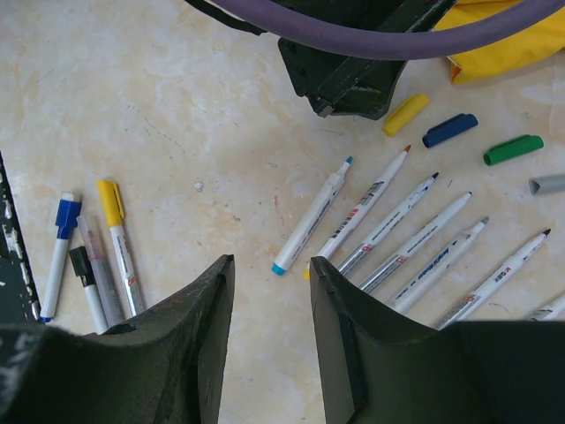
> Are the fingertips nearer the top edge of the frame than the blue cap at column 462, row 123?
No.
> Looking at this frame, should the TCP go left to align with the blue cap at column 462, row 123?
No.
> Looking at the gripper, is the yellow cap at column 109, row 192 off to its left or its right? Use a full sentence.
The yellow cap at column 109, row 192 is positioned to the gripper's left.
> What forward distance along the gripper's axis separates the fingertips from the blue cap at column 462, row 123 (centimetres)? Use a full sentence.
For the fingertips to be even with the blue cap at column 462, row 123, the arm must advance 14.8 cm.
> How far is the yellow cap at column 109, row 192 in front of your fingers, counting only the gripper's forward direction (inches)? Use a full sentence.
The forward distance from the fingertips along the gripper's axis to the yellow cap at column 109, row 192 is 4.8 in.
